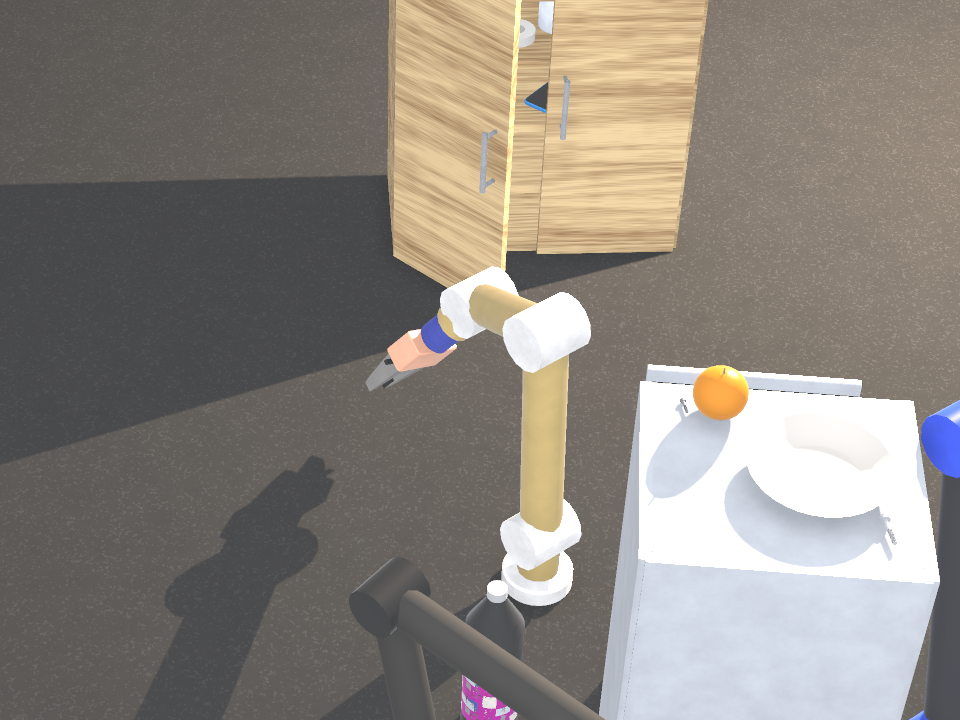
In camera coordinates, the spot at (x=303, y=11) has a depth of 4.6m.
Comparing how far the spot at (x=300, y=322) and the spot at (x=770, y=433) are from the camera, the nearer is the spot at (x=770, y=433).
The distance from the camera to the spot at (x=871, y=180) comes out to 4.1m.
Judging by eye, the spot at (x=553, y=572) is 3.2m from the camera.
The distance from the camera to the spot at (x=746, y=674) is 2.4m.
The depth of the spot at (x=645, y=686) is 2.5m.
